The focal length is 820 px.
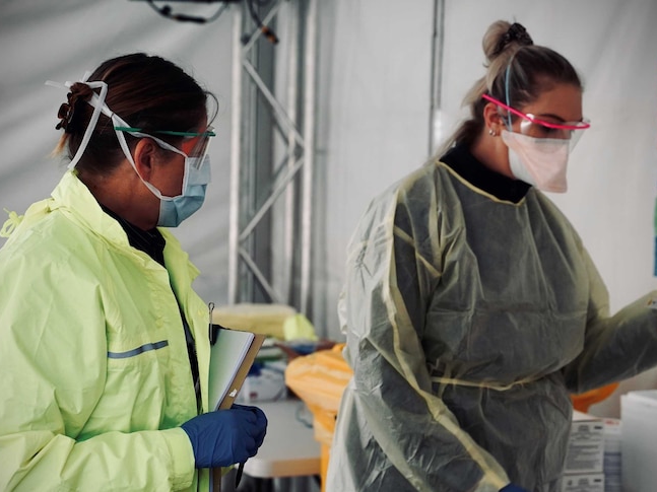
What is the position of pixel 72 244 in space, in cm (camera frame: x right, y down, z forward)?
(-32, 0, 101)

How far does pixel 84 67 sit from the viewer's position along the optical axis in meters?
3.68

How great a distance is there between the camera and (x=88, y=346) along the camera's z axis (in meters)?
0.96

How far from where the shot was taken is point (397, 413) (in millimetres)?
1337

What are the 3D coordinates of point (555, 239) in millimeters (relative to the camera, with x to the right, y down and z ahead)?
(431, -12, 1555)

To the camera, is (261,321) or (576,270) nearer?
(576,270)

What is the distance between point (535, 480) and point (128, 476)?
805 mm

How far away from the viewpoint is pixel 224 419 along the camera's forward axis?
108 cm

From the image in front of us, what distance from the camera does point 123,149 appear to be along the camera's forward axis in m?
1.10

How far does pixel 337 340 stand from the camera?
12.1 ft

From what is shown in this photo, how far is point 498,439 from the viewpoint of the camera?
141cm

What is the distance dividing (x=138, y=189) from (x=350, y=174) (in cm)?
246

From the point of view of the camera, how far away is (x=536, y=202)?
157cm

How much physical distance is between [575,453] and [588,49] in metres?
0.98

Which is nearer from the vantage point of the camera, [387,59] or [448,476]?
[448,476]

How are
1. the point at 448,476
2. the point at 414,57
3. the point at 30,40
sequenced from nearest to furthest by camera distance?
1. the point at 448,476
2. the point at 414,57
3. the point at 30,40

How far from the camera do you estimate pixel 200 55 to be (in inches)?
157

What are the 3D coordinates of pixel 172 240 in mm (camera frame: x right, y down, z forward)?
(-241, -8, 1264)

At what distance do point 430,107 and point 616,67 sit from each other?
0.88 m

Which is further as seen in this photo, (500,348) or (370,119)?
(370,119)

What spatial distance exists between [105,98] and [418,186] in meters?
0.58

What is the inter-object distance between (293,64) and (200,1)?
1.78 ft

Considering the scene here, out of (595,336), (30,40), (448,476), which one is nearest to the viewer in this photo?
(448,476)
